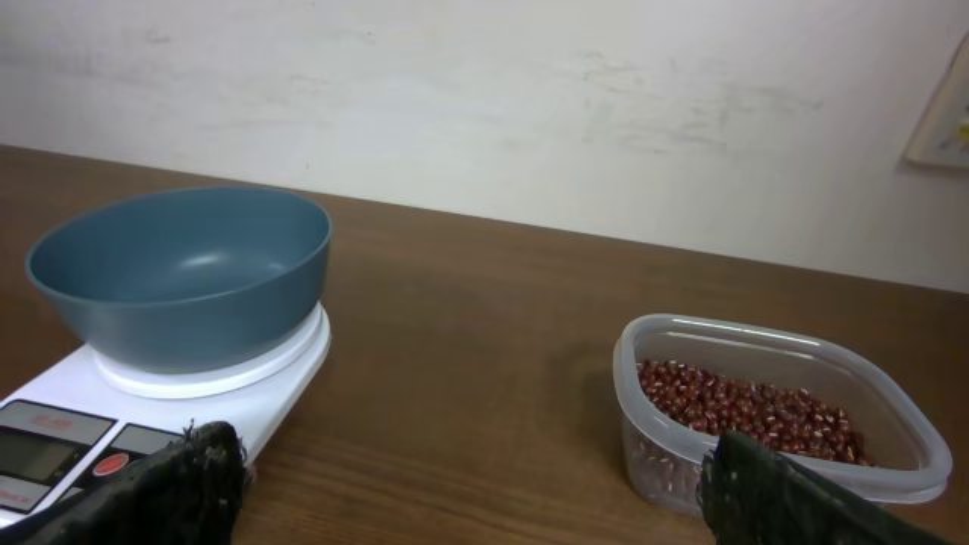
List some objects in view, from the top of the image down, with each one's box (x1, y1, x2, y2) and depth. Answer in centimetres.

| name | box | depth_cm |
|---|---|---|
| blue bowl | [26, 186, 332, 372] | 37.5 |
| white kitchen scale | [0, 304, 332, 527] | 28.1 |
| clear plastic container | [613, 315, 952, 515] | 25.2 |

